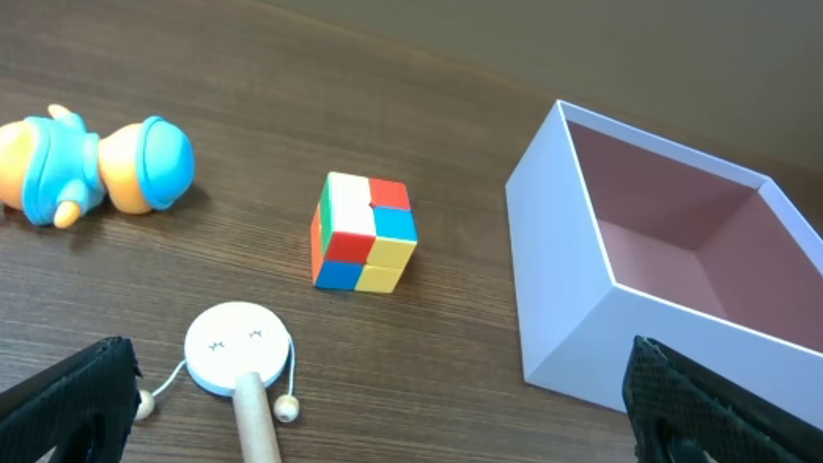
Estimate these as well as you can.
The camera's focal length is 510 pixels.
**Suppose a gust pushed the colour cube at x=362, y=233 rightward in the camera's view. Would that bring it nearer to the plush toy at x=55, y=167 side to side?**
no

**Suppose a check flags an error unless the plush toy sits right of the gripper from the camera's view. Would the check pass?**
no

